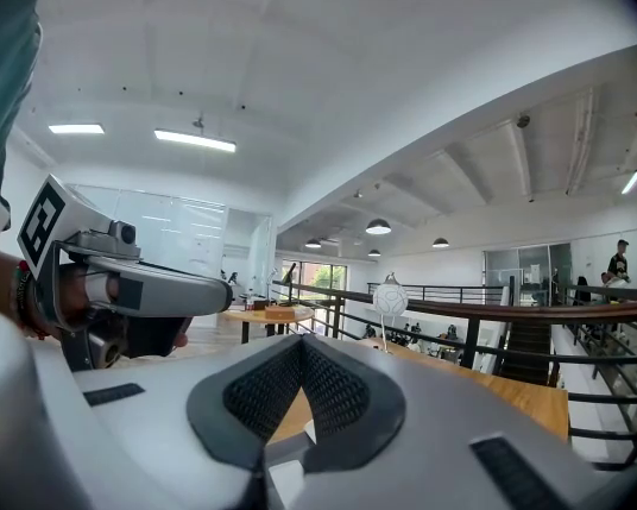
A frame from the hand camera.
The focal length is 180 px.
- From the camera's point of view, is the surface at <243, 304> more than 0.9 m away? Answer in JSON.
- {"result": true}
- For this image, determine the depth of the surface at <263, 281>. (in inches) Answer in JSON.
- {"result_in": 157}
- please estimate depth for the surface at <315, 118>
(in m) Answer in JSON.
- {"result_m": 2.73}
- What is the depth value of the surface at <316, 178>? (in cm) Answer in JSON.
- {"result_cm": 263}
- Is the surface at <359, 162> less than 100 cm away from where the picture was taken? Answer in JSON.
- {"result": false}
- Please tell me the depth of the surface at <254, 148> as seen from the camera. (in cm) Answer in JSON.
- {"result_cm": 335}
